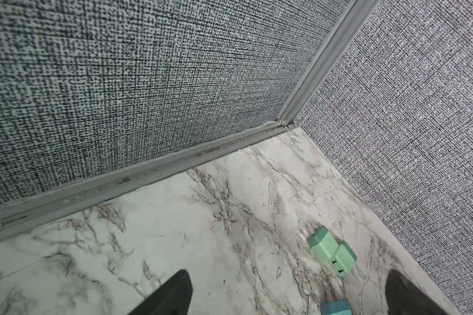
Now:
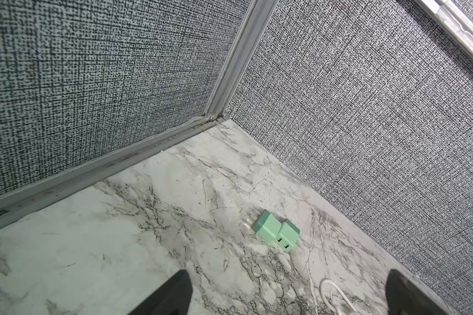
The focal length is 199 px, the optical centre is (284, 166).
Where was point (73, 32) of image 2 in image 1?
[197, 44]
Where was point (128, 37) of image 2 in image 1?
[233, 49]
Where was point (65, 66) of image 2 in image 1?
[186, 72]
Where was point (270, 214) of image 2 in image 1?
[328, 231]
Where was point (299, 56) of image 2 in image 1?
[384, 70]
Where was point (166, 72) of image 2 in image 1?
[255, 79]
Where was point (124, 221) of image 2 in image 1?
[203, 208]
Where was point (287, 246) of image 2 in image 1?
[341, 270]
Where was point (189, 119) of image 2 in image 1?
[263, 123]
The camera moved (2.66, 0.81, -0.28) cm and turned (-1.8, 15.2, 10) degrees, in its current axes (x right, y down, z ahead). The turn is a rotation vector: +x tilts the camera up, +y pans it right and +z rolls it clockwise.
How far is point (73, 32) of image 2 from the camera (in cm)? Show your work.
In image 1: (197, 44)
Lens distortion: small, but non-square pixels can throw off triangulation
Depth by eye ≈ 21.1 cm
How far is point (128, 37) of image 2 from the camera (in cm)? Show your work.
In image 1: (233, 49)
Lens distortion: small, but non-square pixels can throw off triangulation
Depth by eye ≈ 26.3 cm
